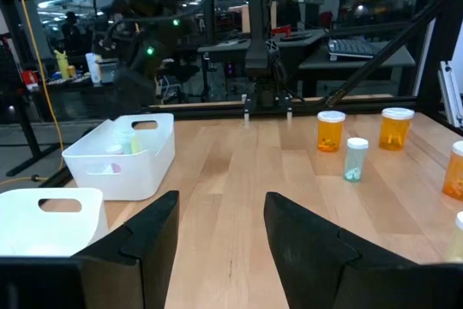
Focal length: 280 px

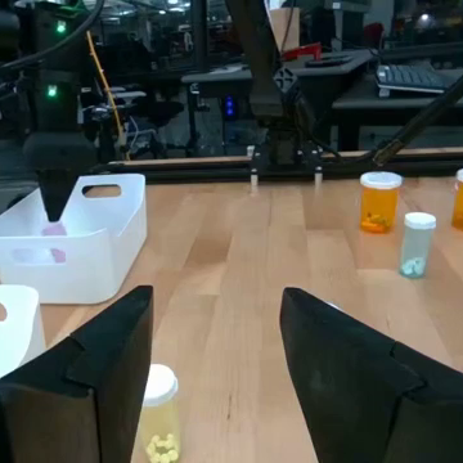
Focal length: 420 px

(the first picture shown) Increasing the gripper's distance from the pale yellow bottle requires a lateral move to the left.
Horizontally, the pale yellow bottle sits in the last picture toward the left.
